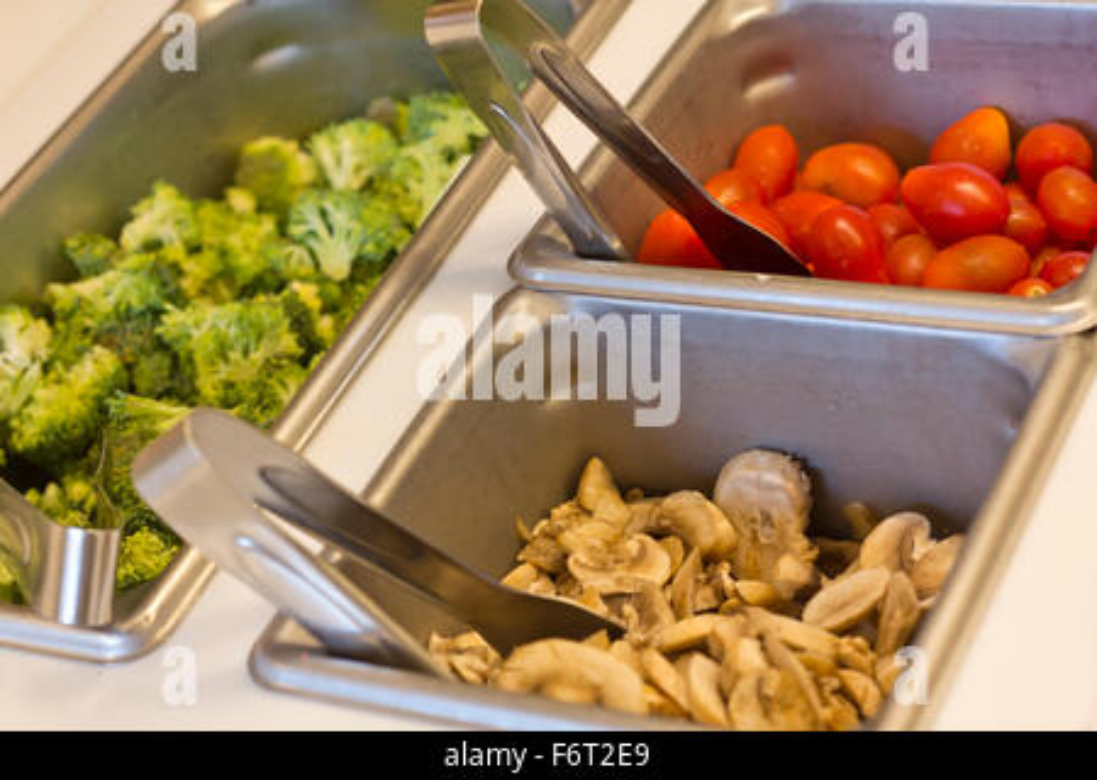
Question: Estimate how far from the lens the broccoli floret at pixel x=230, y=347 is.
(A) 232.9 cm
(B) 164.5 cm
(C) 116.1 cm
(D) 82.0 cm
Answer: D

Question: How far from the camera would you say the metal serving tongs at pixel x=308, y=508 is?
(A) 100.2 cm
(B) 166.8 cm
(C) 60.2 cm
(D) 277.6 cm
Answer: C

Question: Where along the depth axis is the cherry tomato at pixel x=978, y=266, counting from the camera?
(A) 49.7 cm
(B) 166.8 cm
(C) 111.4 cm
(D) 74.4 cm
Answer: D

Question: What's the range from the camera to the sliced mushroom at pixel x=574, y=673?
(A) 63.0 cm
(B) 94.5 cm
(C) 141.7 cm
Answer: A

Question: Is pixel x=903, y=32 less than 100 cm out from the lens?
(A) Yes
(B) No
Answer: A

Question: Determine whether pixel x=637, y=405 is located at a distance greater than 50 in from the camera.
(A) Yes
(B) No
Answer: B

